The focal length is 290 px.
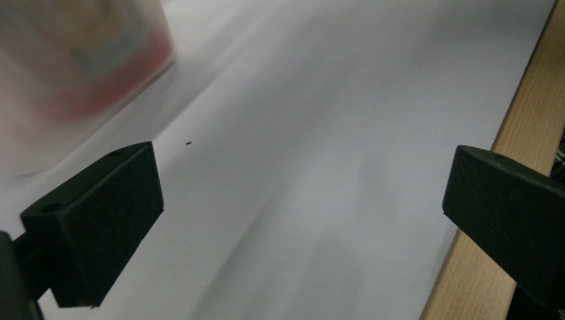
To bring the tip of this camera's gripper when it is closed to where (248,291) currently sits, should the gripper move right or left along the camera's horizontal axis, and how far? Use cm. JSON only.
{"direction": "left", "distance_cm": 2.4}

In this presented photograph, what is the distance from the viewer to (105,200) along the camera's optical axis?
67 millimetres

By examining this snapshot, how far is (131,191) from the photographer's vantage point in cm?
7.4

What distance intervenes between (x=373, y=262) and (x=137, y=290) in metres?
0.105

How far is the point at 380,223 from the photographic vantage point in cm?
13.3

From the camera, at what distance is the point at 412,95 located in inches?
6.74

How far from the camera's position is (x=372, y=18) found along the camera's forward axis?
0.212 meters

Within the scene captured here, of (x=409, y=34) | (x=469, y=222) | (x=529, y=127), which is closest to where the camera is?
(x=469, y=222)

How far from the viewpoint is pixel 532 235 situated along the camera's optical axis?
61mm

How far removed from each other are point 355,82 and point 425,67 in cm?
4.6

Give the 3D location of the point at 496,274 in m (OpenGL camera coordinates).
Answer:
(0.088, -0.047, -0.118)

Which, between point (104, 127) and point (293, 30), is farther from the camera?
point (293, 30)

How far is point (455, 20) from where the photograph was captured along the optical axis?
7.96 inches

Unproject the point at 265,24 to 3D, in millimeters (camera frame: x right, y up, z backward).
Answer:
(-13, 104, -221)

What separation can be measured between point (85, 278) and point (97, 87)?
139mm

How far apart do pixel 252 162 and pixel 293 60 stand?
0.083 meters

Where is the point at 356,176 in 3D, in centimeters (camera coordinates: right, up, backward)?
(3.7, -0.8, -14.7)

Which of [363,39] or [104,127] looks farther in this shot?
[363,39]

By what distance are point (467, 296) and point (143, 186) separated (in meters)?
0.127

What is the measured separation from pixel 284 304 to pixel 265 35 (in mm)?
180

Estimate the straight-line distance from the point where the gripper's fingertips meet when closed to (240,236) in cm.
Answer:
5.2

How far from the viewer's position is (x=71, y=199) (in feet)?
0.195

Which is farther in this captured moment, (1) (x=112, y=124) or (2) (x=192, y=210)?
(1) (x=112, y=124)

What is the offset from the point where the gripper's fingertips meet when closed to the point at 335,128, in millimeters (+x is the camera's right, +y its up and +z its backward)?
(20, 20, -52)

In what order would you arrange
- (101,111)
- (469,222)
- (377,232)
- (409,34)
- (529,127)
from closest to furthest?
(469,222), (377,232), (529,127), (101,111), (409,34)

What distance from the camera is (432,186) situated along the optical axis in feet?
0.461

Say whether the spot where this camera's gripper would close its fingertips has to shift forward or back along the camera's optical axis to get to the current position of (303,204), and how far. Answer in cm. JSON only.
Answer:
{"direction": "forward", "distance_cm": 3.0}
